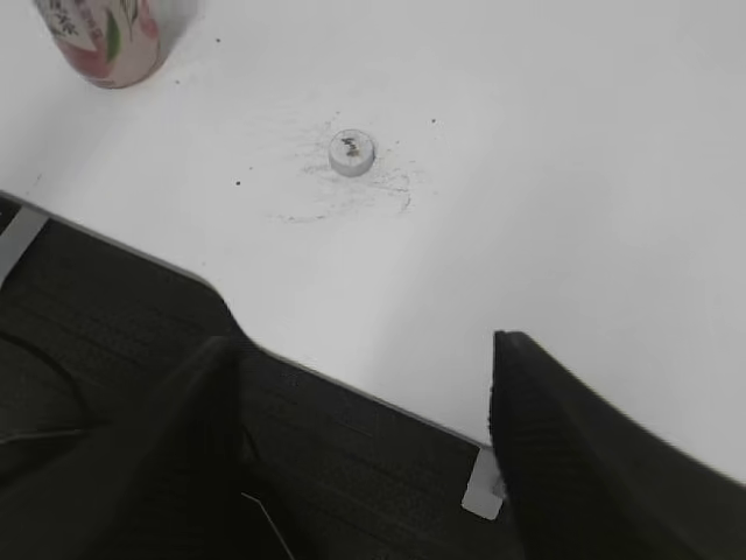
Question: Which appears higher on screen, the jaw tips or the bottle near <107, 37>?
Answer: the bottle near <107, 37>

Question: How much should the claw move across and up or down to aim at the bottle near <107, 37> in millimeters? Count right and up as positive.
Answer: [-157, 50]

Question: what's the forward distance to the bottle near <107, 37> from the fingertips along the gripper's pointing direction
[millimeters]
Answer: 287

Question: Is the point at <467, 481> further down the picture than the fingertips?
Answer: yes

